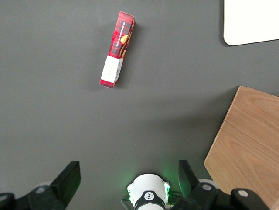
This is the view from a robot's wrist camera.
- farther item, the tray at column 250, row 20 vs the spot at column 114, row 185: The spot at column 114, row 185
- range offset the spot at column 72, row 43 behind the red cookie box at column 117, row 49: 9 cm
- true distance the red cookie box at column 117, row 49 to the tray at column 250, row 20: 44 cm
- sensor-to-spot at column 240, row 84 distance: 61 cm
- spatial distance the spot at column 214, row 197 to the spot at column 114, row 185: 74 cm
